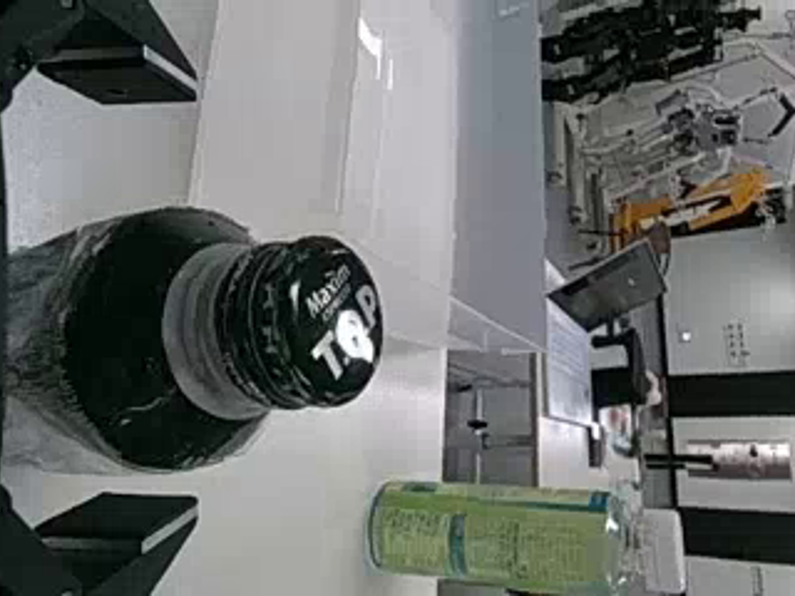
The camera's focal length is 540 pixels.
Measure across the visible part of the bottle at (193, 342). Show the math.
True span ~ 6.2 cm
Opposite edges: (193, 209), (193, 468)
Span in pixels = 468 - 209 = 259 px
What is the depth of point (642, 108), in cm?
460.5
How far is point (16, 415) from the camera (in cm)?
12.2
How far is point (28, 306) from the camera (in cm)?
11.5
